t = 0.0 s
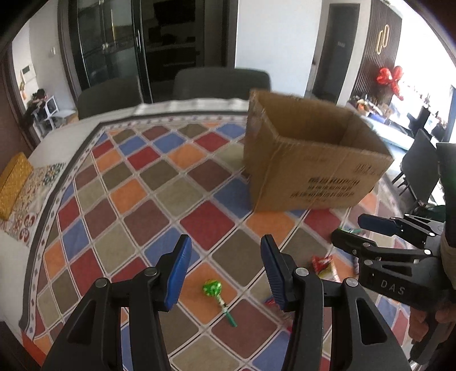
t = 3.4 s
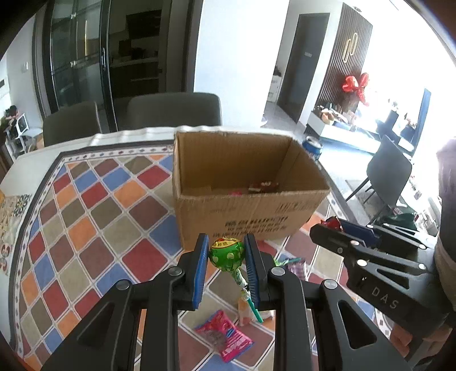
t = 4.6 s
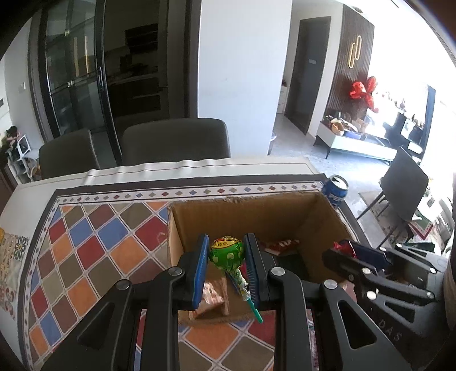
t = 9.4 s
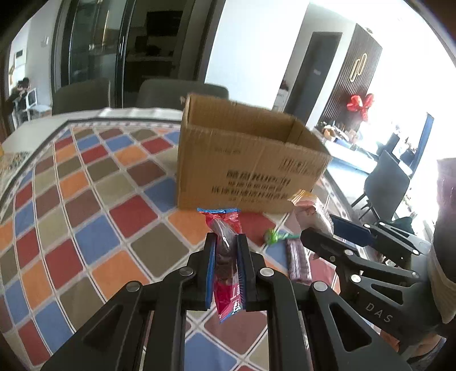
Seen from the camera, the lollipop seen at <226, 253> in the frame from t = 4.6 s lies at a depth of 11.0 cm.
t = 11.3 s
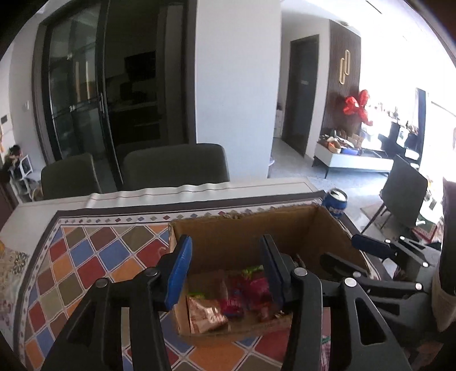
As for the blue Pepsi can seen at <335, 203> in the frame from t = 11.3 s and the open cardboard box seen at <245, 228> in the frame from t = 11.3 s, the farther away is the blue Pepsi can.
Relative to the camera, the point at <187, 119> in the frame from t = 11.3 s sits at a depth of 112.7 cm.
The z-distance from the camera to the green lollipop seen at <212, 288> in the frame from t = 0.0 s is 19.5 cm.
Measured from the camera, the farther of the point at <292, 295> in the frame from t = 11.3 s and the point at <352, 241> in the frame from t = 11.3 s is the point at <352, 241> in the frame from t = 11.3 s.
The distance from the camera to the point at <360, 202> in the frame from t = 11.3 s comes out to 170.3 cm.
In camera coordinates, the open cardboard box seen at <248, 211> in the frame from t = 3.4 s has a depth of 23.1 cm.
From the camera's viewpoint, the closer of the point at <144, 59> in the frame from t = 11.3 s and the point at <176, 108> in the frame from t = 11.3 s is the point at <176, 108> in the frame from t = 11.3 s.
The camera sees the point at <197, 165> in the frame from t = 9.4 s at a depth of 22.2 cm.
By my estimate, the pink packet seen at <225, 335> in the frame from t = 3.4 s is 19.8 cm from the camera.
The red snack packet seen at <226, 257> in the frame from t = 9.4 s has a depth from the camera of 10.7 cm.
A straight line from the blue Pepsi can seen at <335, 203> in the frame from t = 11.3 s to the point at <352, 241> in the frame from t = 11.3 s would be 20.8 cm long.
